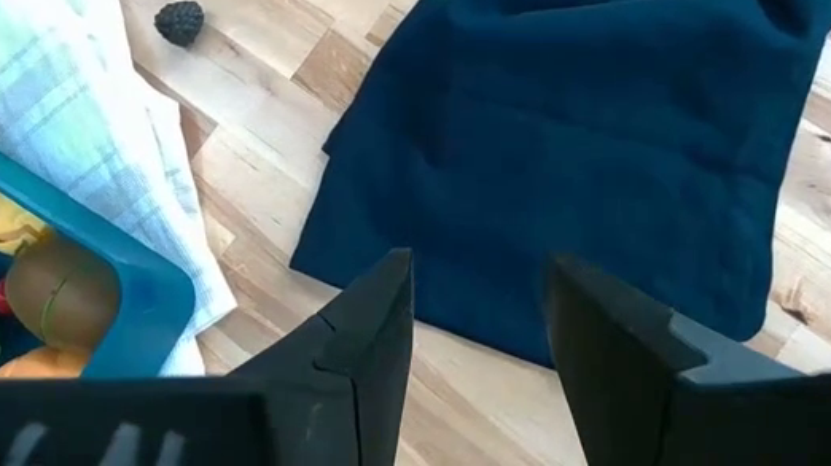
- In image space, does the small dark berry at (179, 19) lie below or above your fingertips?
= above
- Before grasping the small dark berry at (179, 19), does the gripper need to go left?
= yes
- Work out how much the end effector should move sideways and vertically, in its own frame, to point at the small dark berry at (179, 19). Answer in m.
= 0.157 to the left, 0.039 up
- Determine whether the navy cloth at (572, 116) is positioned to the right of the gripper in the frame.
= yes
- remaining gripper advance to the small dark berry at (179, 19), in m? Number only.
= 0.211
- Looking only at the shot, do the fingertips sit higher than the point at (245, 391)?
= yes
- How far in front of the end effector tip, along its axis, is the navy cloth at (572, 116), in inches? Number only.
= 6.2
